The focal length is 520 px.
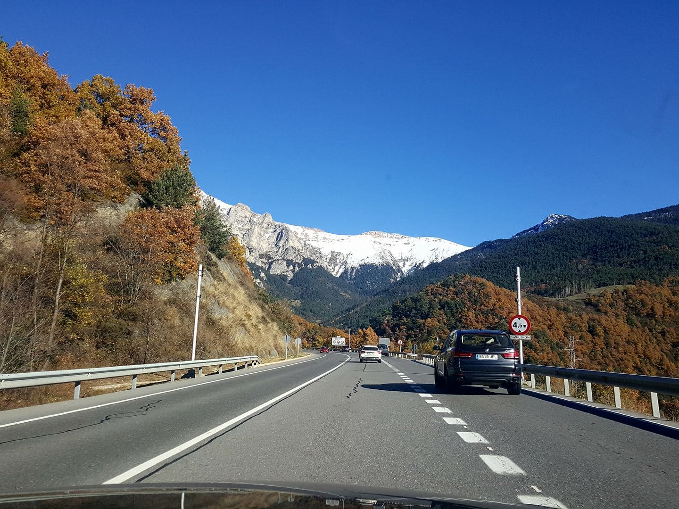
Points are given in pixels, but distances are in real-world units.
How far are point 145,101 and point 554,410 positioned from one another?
42.7 meters

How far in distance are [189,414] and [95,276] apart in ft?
49.3

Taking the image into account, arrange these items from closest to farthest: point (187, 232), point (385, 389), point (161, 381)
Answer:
point (385, 389) → point (161, 381) → point (187, 232)

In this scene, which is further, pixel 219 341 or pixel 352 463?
pixel 219 341

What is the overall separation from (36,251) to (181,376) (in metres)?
8.32

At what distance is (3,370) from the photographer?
14094mm

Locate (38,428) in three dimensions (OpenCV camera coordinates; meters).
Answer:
(-4.91, 2.84, 8.49)

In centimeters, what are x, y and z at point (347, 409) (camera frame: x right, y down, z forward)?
(18, 339, 1135)

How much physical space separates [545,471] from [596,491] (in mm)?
837

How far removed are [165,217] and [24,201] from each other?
9278 mm

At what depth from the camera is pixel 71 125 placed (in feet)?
93.6

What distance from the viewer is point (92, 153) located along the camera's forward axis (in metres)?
28.5

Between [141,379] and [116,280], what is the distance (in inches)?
360

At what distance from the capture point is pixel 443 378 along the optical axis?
52.5ft

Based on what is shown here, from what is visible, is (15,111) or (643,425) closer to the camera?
(643,425)

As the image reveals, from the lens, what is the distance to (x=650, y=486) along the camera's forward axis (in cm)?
525

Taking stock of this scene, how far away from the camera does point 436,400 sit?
1339 cm

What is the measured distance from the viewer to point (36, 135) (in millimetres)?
30422

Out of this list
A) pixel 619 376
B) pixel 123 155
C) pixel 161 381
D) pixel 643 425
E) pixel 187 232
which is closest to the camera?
pixel 643 425

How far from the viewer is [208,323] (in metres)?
38.2

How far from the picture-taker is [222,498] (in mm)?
3826

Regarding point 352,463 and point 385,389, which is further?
point 385,389

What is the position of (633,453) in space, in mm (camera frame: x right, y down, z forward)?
(3920, 2656, 6930)
